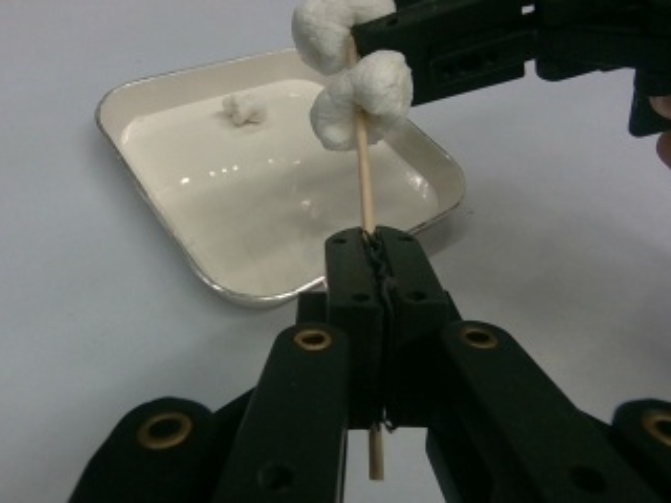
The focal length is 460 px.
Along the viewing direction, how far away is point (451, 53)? 115 mm
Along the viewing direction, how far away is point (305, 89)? 289 mm
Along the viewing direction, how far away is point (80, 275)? 185 mm
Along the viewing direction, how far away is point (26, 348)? 163 mm
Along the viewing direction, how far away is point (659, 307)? 240 mm
